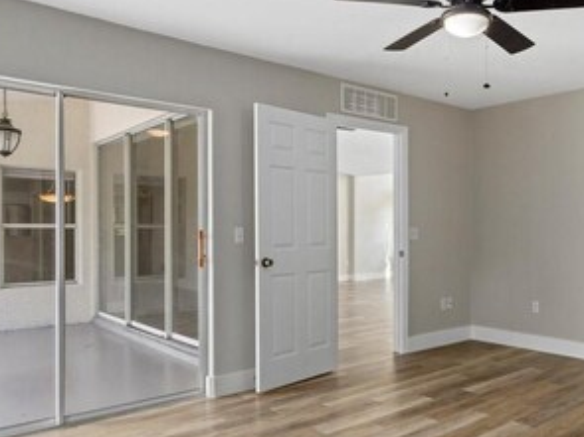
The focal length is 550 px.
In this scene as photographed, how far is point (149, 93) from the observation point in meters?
4.07

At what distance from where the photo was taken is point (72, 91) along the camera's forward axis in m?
3.80

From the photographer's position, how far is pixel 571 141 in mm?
5058

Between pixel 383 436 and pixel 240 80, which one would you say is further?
pixel 240 80

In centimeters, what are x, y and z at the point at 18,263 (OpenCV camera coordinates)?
(-323, 58, 727)

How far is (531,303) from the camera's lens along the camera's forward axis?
17.6ft

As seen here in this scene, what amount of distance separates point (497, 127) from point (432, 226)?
4.38ft

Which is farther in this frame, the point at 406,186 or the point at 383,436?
the point at 406,186

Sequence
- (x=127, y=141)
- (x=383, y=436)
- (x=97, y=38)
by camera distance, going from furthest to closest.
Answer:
(x=127, y=141), (x=97, y=38), (x=383, y=436)

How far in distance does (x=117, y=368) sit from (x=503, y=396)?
3.40m

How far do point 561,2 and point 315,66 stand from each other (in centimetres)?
251

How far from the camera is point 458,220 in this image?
235 inches

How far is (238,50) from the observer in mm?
4364

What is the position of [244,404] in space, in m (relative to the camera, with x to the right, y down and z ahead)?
(-0.31, 1.35, 3.99)

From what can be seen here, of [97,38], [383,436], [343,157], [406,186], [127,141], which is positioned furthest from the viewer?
[343,157]

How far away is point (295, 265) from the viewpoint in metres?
4.53

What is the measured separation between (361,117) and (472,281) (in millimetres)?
2342

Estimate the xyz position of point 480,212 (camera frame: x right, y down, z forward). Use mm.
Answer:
(2179, -68, 6005)

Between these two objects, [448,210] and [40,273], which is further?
[40,273]

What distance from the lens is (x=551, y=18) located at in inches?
133

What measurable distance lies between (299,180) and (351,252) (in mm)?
7887

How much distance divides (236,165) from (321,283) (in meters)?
1.22

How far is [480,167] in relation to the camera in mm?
6028
